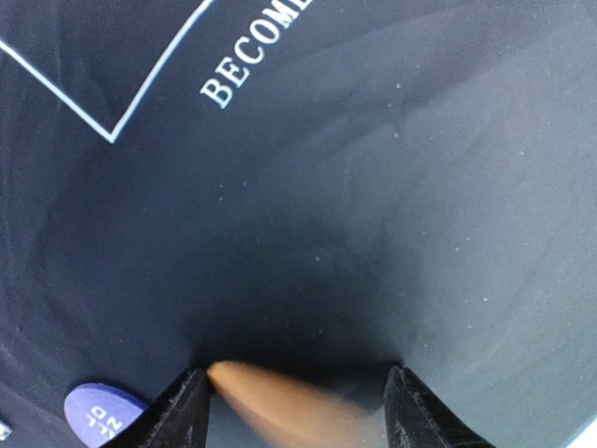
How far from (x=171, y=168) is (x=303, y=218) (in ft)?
0.113

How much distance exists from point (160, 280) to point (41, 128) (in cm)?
5.6

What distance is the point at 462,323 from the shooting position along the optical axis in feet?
0.295

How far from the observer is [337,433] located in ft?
0.301

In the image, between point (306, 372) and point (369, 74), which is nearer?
point (369, 74)

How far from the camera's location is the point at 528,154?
0.250 feet

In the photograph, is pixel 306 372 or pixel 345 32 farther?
pixel 306 372

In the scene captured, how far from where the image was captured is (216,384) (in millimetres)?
90

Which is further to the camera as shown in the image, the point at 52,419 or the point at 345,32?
the point at 52,419

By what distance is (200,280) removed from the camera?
0.277ft

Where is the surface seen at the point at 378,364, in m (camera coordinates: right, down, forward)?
(0.024, 0.042, 0.093)

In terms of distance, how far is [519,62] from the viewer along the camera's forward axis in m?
0.069

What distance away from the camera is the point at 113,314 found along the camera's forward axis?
0.287 ft

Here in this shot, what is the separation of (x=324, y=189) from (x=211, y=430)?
93 mm

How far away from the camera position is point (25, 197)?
77 millimetres

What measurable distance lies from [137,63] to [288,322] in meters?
0.078

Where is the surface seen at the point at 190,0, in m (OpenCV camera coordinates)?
(-0.026, -0.054, 0.065)

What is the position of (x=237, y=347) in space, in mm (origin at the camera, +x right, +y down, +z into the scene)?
(-17, 35, 90)

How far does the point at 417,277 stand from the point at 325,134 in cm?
4.4

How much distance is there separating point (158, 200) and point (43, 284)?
0.054 meters

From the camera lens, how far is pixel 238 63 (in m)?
0.070
